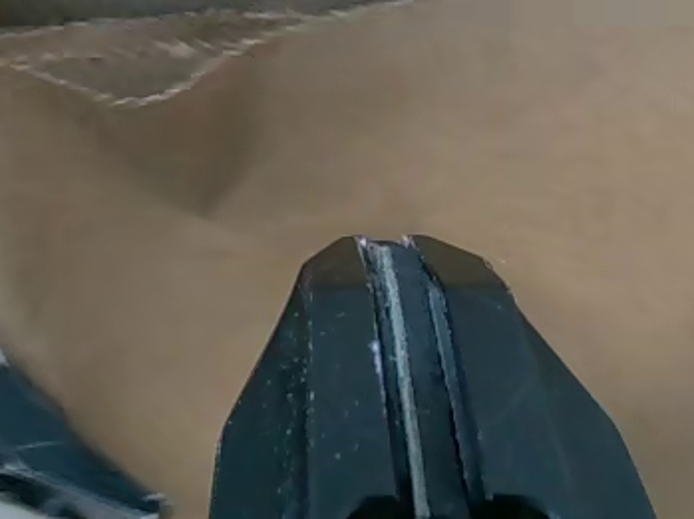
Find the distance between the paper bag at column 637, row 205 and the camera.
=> I'd estimate 0.106 m.
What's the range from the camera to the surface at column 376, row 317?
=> About 0.072 m from the camera.
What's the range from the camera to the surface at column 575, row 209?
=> About 0.105 m.
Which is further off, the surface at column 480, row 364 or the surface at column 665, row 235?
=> Probably the surface at column 665, row 235.
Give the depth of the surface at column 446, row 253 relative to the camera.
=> It's 0.084 m away.
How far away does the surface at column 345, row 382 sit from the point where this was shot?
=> The camera is 0.066 m from the surface at column 345, row 382.
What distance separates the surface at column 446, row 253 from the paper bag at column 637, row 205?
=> Roughly 0.036 m.
